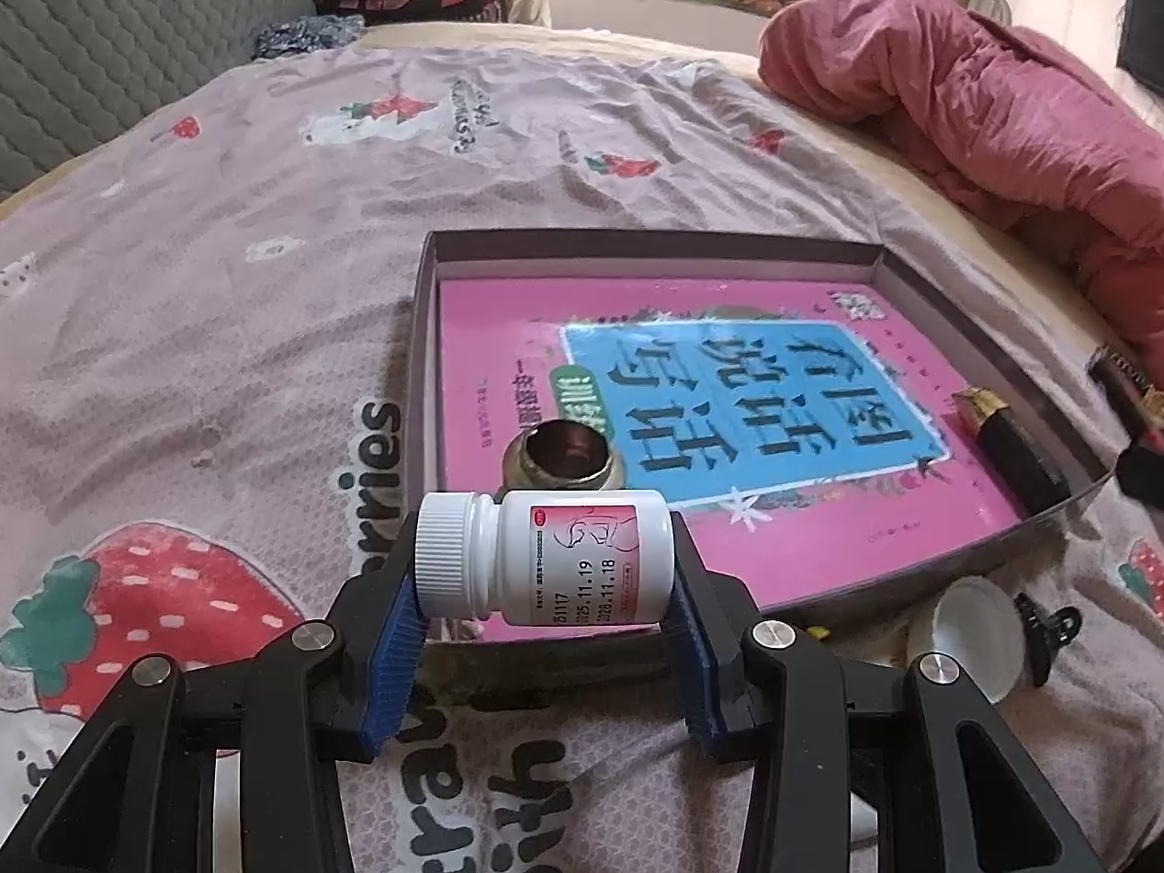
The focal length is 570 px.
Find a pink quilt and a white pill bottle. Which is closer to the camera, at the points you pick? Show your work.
Pink quilt: at (857, 67), depth: about 72.7 cm
White pill bottle: at (576, 561), depth: about 9.5 cm
Depths: 9.5 < 72.7
Closer to the camera: white pill bottle
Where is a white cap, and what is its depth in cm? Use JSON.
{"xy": [444, 573], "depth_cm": 9.4}
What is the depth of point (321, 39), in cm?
108.0
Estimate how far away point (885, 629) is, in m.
0.159
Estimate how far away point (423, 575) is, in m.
0.094
